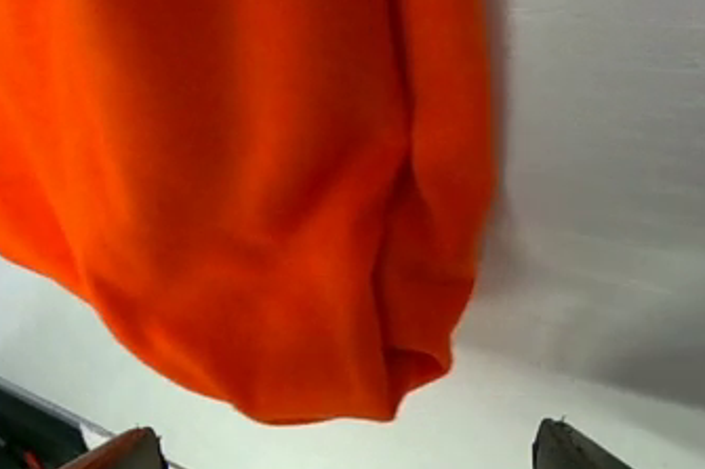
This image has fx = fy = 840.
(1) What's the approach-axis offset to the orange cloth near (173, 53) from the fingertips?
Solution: 19 mm
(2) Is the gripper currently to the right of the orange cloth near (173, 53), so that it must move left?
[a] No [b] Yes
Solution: [b]
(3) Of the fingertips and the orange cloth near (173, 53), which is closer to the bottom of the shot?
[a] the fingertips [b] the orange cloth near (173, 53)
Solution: [a]
